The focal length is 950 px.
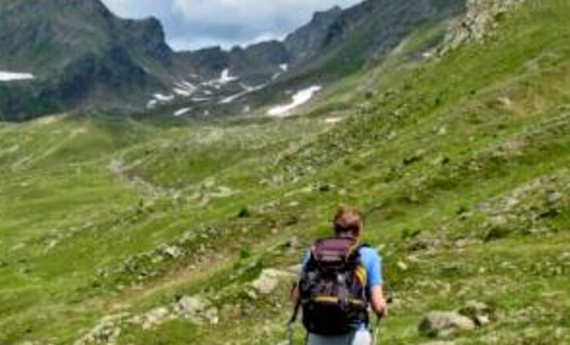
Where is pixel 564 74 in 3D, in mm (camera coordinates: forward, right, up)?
(73184, 21072, 7438)

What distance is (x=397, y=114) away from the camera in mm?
80584

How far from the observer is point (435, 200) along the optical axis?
4956 centimetres

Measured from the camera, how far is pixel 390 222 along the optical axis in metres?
48.0

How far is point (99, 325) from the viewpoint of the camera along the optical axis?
1513 inches

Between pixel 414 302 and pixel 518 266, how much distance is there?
3.94 metres

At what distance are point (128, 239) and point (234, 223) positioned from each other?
57.2ft

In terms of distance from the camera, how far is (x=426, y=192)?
50.6 meters

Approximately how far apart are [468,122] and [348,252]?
2013 inches

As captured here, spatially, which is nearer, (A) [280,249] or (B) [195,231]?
(A) [280,249]

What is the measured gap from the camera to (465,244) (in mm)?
38916

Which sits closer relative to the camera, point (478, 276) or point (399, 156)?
point (478, 276)

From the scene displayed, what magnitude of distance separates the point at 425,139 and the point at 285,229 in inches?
570

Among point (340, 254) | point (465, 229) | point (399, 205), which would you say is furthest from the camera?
point (399, 205)

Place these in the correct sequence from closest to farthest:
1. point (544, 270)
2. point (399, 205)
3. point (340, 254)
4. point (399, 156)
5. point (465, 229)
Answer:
point (340, 254) → point (544, 270) → point (465, 229) → point (399, 205) → point (399, 156)

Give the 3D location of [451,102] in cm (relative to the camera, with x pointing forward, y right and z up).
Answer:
(7754, 1337, 564)

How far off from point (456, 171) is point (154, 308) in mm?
19497

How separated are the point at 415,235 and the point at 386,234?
3.27 m

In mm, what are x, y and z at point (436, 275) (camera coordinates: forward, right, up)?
(35608, 5580, -3821)

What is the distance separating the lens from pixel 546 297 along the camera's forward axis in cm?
2957

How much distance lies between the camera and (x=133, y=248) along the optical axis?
67.9 m

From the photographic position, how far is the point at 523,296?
30.2 m

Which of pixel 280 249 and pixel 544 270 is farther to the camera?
pixel 280 249
